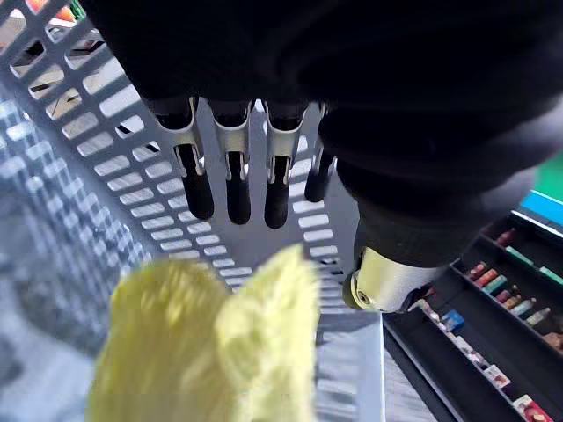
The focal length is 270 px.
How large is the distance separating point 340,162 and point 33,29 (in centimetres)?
20.5

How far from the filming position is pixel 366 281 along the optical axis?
0.152 m

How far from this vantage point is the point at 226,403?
13.0 centimetres

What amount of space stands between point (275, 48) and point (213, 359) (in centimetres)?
14.0

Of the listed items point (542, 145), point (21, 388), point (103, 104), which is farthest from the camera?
point (103, 104)

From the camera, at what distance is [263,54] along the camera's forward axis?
0.062 metres

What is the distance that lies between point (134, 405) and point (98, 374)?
0.100ft

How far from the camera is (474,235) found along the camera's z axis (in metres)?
0.086

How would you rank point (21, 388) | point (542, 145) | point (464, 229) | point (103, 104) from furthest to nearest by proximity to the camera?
point (103, 104) → point (21, 388) → point (464, 229) → point (542, 145)

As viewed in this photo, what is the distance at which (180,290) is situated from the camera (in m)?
0.159

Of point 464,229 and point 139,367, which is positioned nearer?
point 464,229

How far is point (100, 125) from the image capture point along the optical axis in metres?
0.194

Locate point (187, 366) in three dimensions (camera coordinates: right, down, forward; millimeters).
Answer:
(-51, 74, 136)

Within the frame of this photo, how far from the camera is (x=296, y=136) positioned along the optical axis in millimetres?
128

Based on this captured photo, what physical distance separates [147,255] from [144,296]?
119 millimetres

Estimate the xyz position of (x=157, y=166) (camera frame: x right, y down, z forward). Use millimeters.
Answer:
(-103, -42, 211)

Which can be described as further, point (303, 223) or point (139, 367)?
point (303, 223)

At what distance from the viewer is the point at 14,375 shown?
5.12 inches

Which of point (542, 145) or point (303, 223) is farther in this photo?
point (303, 223)

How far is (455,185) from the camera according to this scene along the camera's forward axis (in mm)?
68

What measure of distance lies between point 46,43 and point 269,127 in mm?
155

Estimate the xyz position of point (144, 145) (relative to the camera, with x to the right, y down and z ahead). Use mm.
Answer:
(-108, -56, 200)

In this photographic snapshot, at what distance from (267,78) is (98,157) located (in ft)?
0.677
